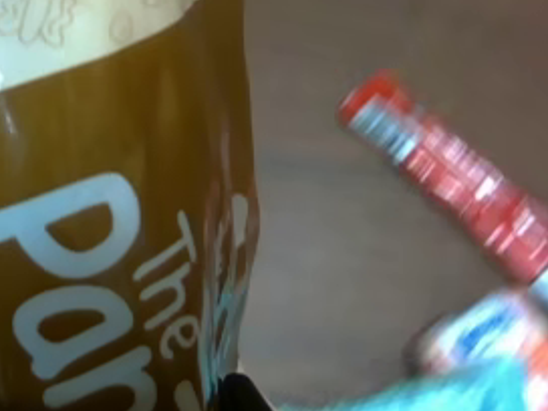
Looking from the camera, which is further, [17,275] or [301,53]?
[301,53]

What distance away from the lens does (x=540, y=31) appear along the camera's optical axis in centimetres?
40.5

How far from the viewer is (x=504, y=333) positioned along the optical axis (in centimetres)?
31.6

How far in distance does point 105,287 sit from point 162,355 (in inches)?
0.41

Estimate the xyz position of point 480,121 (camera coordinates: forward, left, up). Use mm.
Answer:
(379, -108, 46)

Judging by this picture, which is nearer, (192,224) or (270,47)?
(192,224)

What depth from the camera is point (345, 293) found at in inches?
13.20

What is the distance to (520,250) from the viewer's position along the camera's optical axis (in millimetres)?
348

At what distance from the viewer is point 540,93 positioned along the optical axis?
0.392 m

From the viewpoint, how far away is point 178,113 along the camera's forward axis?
6.5cm

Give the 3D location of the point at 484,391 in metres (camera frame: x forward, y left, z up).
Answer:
(0.296, -0.084, -0.076)

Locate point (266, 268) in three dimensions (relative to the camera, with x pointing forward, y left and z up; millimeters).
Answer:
(331, 5, -31)

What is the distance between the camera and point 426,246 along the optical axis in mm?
351

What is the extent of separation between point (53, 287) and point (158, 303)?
0.011m

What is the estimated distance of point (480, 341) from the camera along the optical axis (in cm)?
31.4

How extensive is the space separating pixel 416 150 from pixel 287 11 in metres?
0.107

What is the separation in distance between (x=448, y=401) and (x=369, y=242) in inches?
3.34

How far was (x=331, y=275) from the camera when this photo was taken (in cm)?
33.7

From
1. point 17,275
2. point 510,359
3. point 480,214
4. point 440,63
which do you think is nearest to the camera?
point 17,275

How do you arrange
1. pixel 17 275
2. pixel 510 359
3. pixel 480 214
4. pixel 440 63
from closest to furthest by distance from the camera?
1. pixel 17 275
2. pixel 510 359
3. pixel 480 214
4. pixel 440 63

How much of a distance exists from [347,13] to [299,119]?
0.247ft

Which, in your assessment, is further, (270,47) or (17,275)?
(270,47)

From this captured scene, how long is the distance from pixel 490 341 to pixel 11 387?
0.282 meters
